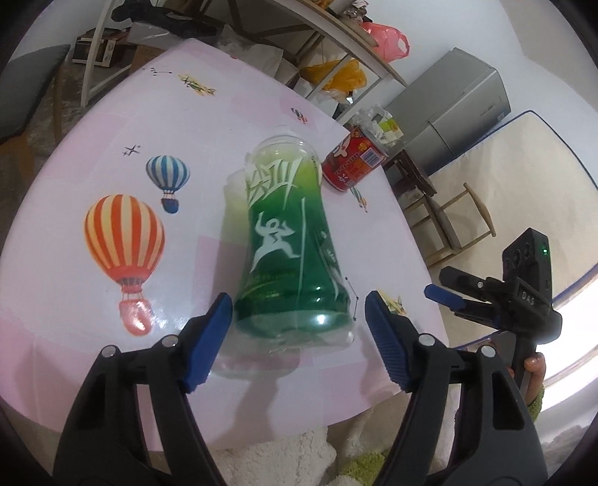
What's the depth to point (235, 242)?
about 17.7 cm

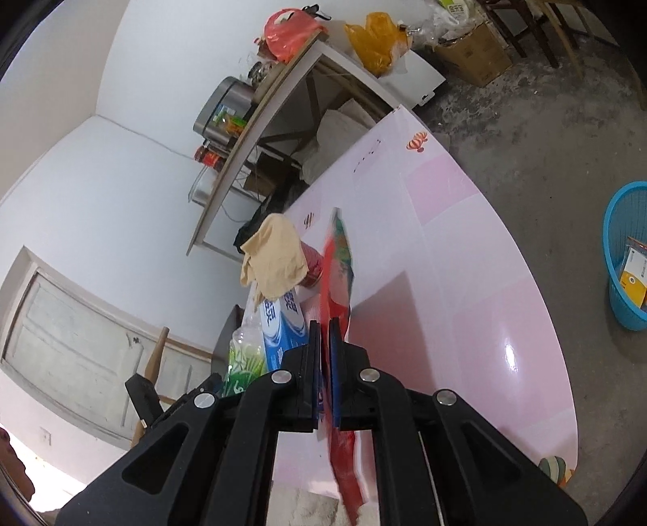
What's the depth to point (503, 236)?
about 15.3 cm

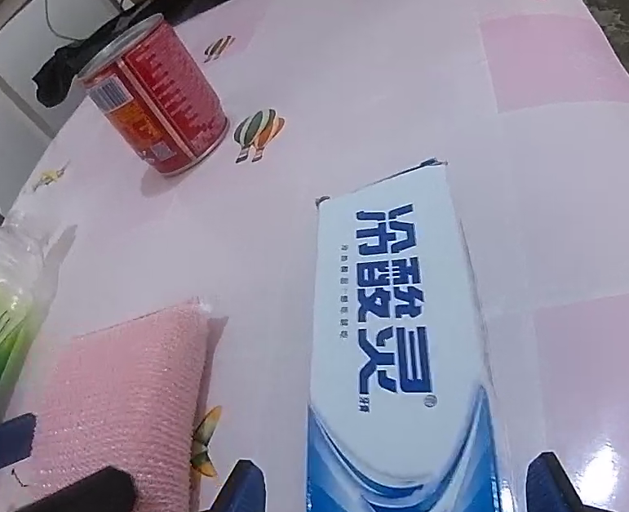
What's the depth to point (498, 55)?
about 24.3 cm

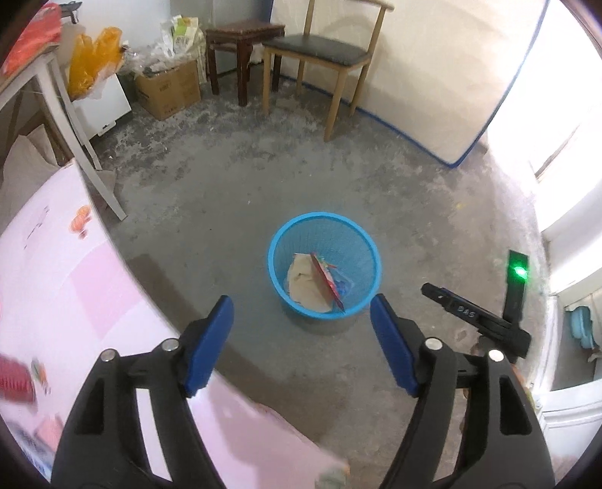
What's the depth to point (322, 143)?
about 98.8 cm

